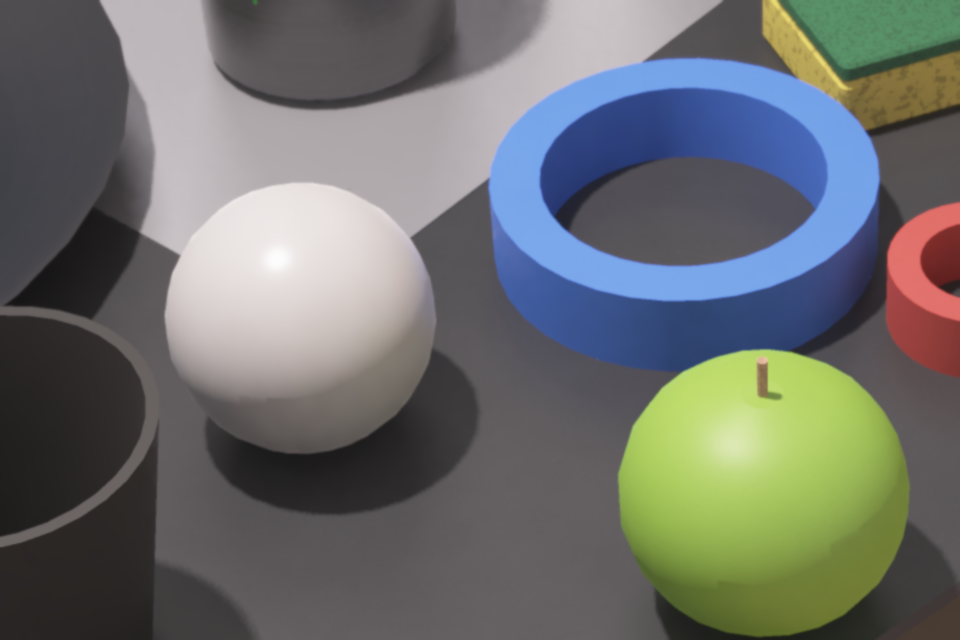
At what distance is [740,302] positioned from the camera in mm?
767

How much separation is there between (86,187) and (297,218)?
10.5cm

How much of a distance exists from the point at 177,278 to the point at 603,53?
0.631 ft

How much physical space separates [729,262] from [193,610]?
0.535 feet

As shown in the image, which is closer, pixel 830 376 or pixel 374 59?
pixel 830 376

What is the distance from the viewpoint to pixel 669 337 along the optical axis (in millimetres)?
773

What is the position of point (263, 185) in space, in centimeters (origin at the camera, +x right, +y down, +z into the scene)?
(-6.0, -3.7, 84.9)

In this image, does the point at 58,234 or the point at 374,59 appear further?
the point at 374,59

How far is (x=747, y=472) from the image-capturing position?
67.1cm

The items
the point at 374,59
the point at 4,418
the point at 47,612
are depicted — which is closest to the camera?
the point at 47,612

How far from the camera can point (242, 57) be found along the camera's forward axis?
34.31 inches

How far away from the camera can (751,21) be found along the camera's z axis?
89.4cm

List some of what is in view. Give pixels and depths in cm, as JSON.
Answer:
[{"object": "ball", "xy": [300, 318], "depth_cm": 72.2}]

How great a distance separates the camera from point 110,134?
0.832m

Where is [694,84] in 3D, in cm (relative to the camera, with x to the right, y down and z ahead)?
(5.9, -6.4, 83.3)

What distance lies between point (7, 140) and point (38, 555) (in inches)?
9.29

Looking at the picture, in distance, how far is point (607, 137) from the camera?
32.94 inches

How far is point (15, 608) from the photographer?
65.7cm
